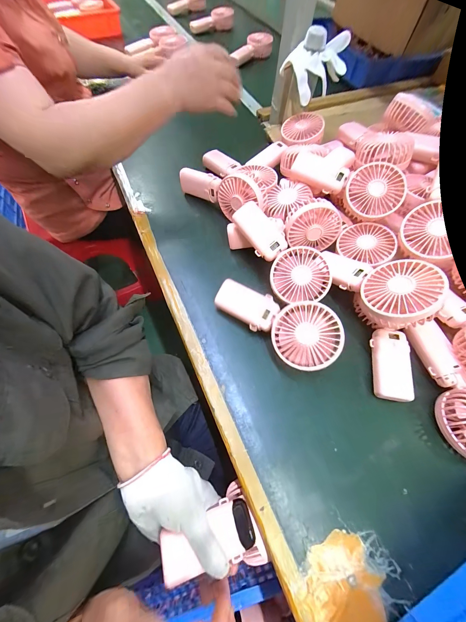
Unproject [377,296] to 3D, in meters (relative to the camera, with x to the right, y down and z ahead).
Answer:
(0.183, -0.018, 0.308)

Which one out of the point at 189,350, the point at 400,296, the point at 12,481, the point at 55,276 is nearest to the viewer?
the point at 12,481

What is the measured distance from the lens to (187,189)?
1.580 ft

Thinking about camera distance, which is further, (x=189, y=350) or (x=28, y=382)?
(x=189, y=350)

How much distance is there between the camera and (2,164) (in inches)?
21.35

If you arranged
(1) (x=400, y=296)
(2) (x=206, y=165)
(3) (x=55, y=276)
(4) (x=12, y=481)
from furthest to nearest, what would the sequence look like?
(2) (x=206, y=165) → (1) (x=400, y=296) → (3) (x=55, y=276) → (4) (x=12, y=481)

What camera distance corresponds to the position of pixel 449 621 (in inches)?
7.69

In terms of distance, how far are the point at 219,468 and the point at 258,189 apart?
18.29 inches

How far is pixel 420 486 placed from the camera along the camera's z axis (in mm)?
284

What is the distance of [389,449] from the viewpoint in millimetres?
300

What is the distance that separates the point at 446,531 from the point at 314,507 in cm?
14.5

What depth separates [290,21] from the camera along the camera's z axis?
1.415 feet

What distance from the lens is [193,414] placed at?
41.2cm

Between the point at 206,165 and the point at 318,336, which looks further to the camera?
the point at 206,165

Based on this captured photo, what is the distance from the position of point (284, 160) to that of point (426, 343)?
1.337 feet

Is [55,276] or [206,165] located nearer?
[55,276]

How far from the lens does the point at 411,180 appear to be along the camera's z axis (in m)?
0.420

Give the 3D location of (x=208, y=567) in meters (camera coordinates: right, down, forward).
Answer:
(-0.023, 0.235, 0.224)

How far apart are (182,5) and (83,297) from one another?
56.93 inches

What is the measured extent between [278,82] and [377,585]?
2.612 ft

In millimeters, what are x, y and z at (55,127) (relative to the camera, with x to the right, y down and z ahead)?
(-289, -298, 397)

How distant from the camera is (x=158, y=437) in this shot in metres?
0.275

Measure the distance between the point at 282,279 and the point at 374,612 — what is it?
36.2cm
